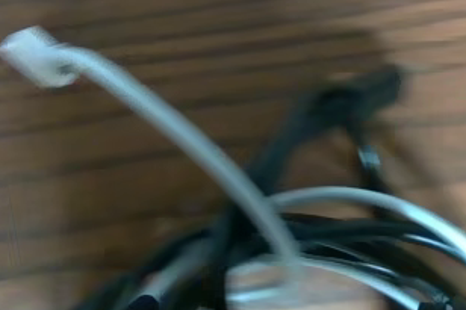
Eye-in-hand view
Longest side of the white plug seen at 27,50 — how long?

About 0.019 m.

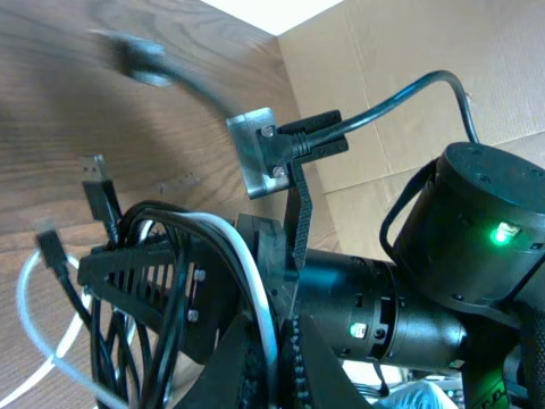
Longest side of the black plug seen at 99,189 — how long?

About 0.046 m.

